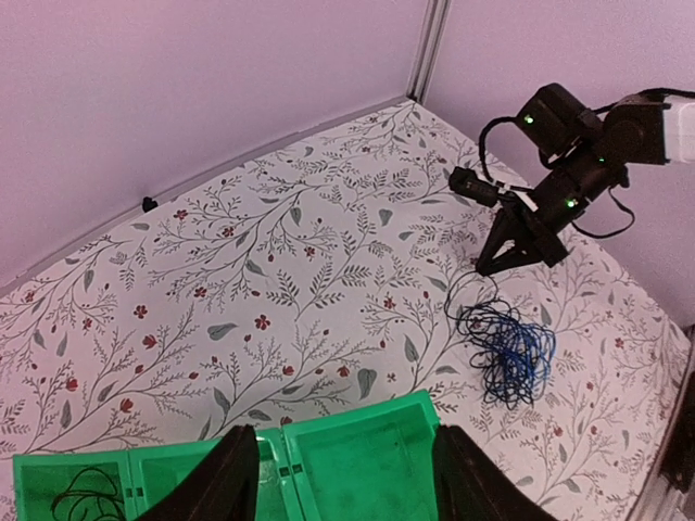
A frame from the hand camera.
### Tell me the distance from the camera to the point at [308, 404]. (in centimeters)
33.9 cm

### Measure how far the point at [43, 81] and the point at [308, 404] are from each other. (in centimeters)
43.5 cm

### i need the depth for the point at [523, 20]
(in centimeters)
48.0 cm

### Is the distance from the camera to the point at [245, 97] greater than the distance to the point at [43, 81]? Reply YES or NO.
YES

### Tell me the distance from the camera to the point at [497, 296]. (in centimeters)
43.6 cm

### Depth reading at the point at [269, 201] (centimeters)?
48.6 cm

